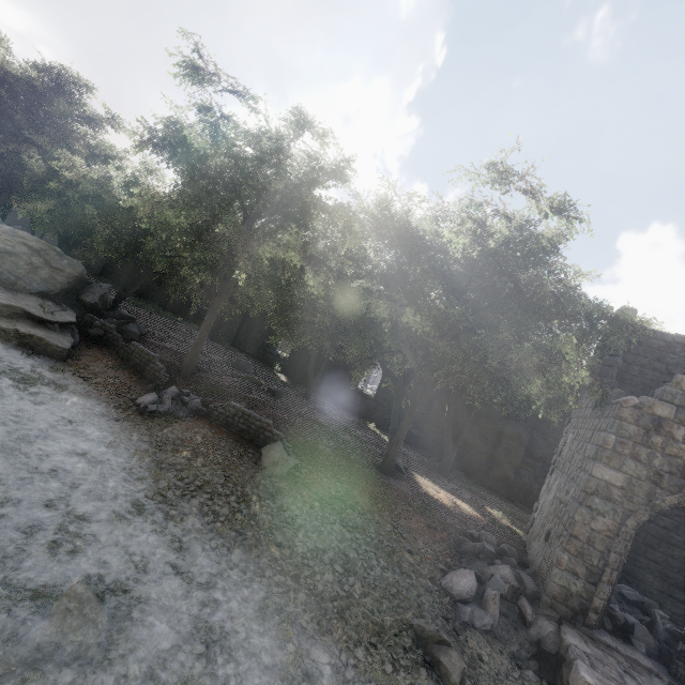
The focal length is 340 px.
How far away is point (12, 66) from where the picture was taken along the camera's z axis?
74.2ft

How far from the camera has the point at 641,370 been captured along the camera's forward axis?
13.5 metres

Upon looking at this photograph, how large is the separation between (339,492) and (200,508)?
14.4 ft

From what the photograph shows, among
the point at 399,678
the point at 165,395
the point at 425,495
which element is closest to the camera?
the point at 399,678

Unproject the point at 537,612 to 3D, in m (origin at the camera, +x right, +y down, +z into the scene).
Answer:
(5.04, 6.97, 8.84)

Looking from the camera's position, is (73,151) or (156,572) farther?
(73,151)

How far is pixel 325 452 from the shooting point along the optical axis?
13289mm

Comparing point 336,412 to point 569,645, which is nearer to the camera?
point 569,645

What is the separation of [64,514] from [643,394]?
18673 millimetres

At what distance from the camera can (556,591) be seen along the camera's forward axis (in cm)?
888

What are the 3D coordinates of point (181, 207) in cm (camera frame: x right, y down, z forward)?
(-635, -533, 1349)

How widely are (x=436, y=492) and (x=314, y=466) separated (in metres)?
6.03

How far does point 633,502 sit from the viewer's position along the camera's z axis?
8648 millimetres

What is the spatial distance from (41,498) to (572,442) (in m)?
15.7

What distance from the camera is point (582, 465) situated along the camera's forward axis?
10.2 meters

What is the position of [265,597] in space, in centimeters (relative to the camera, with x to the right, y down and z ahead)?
(-156, 521, 699)

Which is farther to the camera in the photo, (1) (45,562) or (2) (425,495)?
(2) (425,495)

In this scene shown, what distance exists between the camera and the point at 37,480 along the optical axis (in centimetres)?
764

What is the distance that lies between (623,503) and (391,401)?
17.0 metres

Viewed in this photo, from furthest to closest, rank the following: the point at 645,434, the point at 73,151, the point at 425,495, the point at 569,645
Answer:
the point at 73,151 → the point at 425,495 → the point at 645,434 → the point at 569,645

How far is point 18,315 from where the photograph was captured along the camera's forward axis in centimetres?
1299

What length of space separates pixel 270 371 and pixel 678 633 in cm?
2322

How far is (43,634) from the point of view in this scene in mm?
4949
